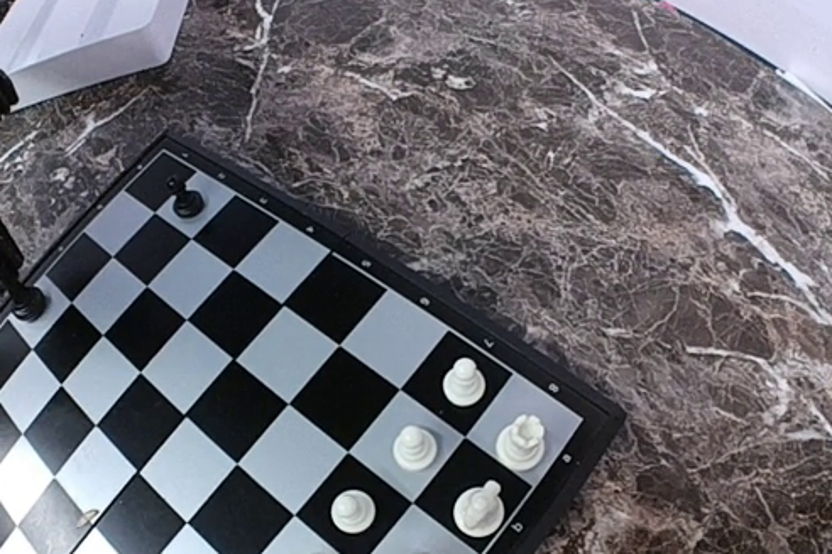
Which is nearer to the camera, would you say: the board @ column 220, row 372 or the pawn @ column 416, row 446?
pawn
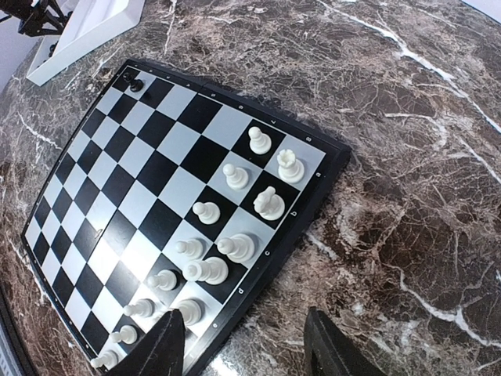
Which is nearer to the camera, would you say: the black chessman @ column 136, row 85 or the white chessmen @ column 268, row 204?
white chessmen
